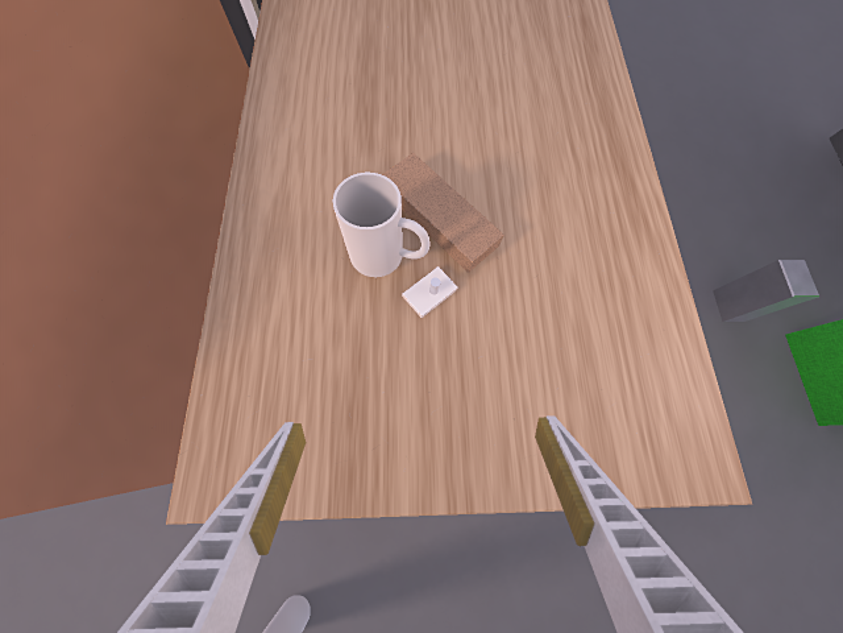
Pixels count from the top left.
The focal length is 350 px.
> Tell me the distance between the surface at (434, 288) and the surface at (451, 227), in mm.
88 millimeters
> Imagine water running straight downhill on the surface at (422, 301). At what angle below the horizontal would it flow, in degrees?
1°
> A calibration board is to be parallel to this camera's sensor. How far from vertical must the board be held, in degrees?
71°
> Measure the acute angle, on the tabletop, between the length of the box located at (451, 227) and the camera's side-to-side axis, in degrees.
47°
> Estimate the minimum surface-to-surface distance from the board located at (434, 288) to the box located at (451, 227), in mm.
27 millimeters
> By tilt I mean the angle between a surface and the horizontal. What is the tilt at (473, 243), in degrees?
0°
